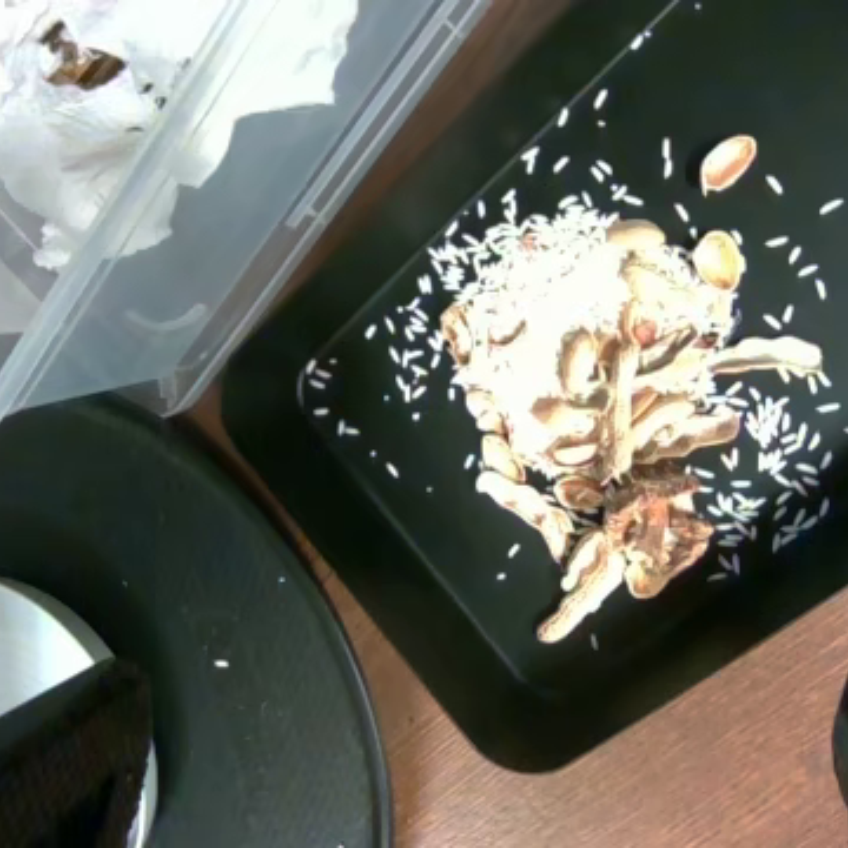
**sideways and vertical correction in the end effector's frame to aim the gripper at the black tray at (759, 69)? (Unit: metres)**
Right 0.087 metres and up 0.073 metres.

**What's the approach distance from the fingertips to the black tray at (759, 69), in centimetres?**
About 20.0 centimetres.

